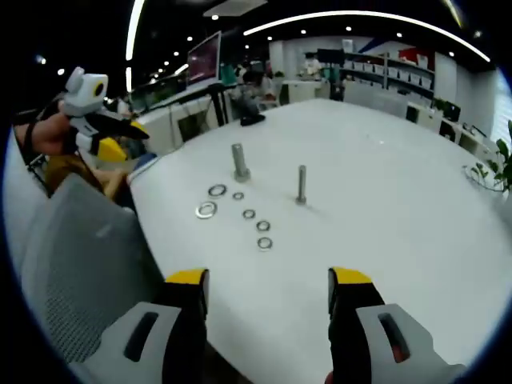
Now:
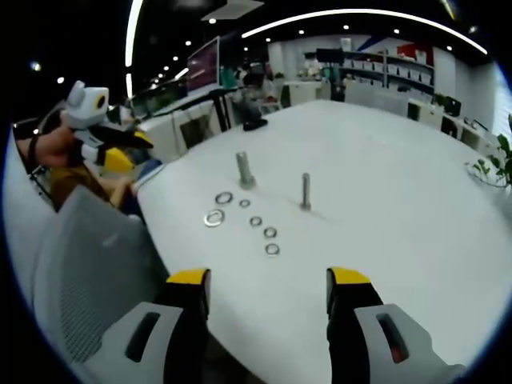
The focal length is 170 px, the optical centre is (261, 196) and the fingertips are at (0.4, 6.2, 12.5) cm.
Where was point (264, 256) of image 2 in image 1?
[256, 250]
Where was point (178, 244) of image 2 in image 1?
[169, 236]
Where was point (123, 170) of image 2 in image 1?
[118, 162]
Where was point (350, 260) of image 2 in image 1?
[348, 258]
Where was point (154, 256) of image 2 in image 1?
[144, 249]
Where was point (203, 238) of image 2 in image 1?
[195, 230]
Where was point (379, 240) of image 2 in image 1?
[377, 238]
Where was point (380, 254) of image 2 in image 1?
[379, 253]
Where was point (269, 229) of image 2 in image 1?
[262, 222]
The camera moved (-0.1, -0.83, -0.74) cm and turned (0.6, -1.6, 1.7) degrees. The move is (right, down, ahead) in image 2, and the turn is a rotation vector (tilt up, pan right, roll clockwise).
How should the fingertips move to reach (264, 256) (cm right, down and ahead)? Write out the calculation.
Match in image 1: (256, 250)
Lens distortion: small
With the camera's turn undone = (256, 250) rotated by (-0.6, 1.6, -1.7) degrees = (262, 252)
Shift in y = 252 − 256 = -4 px, too small to triangulate
Depth by eye ≈ 20.2 cm
Right of the camera ≈ 0.3 cm
Down from the camera ≈ 7.5 cm
Offset = (right, down, depth) − fingertips = (0.3, 7.5, 20.2) − (0.4, 6.2, 12.5) = (-0.1, 1.3, 7.7) cm
Between the fingers? no
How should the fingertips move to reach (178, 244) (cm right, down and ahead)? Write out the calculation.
Match in image 1: (169, 236)
Lens distortion: too large to triangulate
Depth by eye ≈ 23.6 cm
Right of the camera ≈ -13.1 cm
Down from the camera ≈ 7.6 cm
Offset = (right, down, depth) − fingertips = (-13.1, 7.6, 23.6) − (0.4, 6.2, 12.5) = (-13.5, 1.4, 11.1) cm
Between the fingers? no
